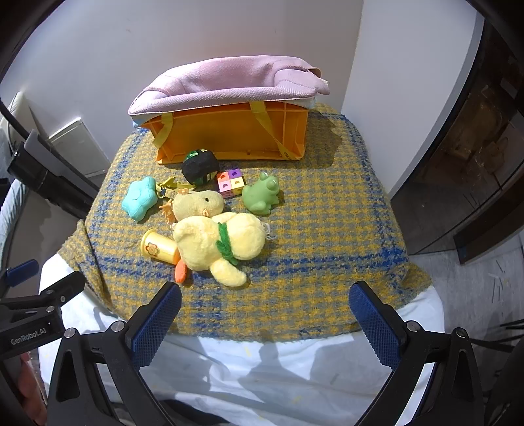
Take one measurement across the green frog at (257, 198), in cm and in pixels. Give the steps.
True size ≈ 6.0 cm
Opposite edges: (246, 208), (278, 182)
Apparent size = √((278 - 246)² + (208 - 182)²) = 41 px
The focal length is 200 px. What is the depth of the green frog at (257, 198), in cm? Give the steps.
Depth = focal length · true size / apparent size = 200 · 6.0 / 41 = 29.3 cm
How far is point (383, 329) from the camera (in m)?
0.067
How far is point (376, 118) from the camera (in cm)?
33.2
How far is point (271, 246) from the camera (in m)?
0.278
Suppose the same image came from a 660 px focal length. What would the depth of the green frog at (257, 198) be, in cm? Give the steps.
Depth = focal length · true size / apparent size = 660 · 6.0 / 41 = 96.6 cm
